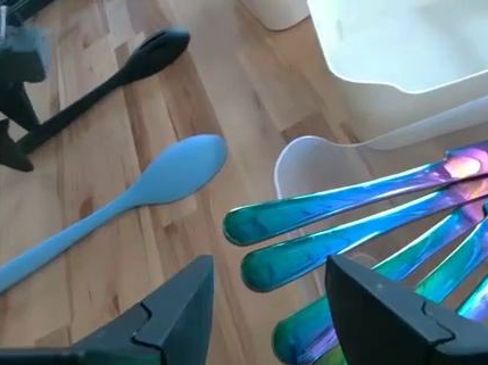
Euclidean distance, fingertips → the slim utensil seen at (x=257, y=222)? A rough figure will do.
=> approximately 0.06 m
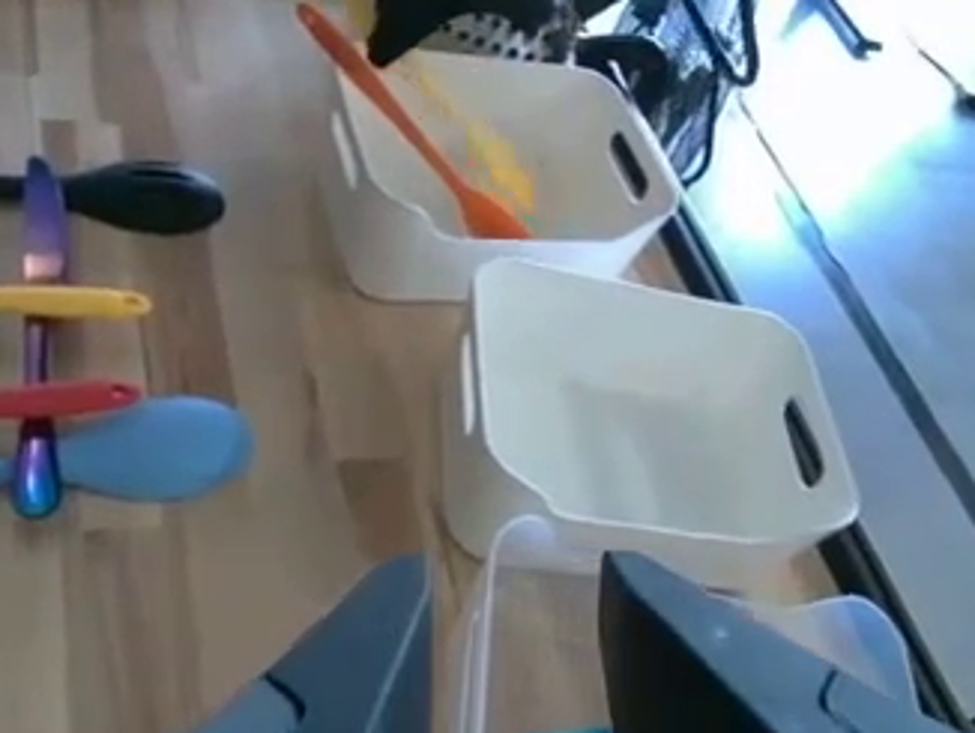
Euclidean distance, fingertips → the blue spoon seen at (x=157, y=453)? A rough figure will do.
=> approximately 0.37 m
